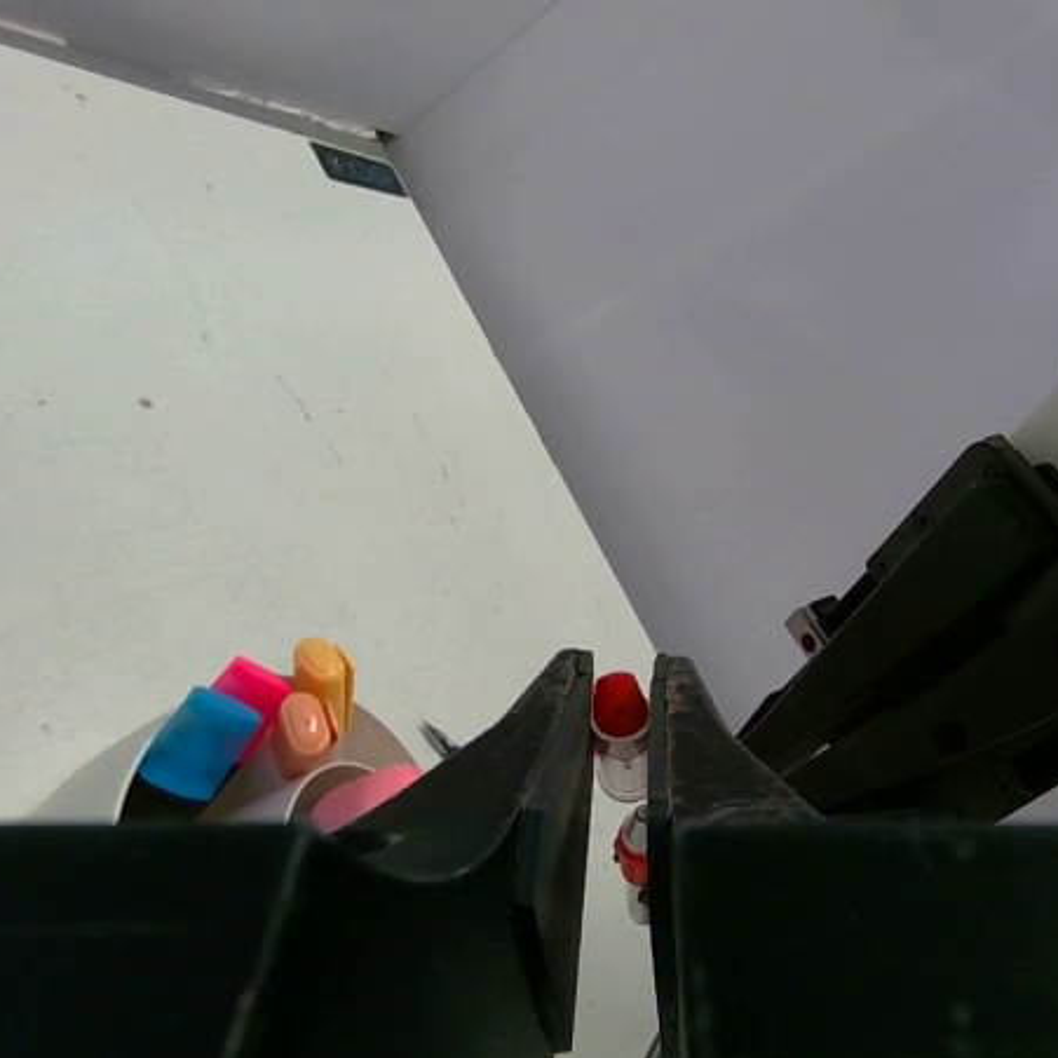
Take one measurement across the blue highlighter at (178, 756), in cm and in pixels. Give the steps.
Real size ≈ 2.7 cm
Opposite edges: (152, 738), (220, 785)
Size in the image = sqrt((220 - 152)^2 + (785 - 738)^2) = 83 px
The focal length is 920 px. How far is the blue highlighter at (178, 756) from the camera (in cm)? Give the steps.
Depth = focal length * real size / size in the image = 920 * 2.7 / 83 = 29.9 cm
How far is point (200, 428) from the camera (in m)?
0.503
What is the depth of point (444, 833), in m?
0.077
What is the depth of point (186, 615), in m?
0.444
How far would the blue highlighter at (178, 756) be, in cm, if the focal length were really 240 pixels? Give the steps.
Depth = focal length * real size / size in the image = 240 * 2.7 / 83 = 7.8 cm
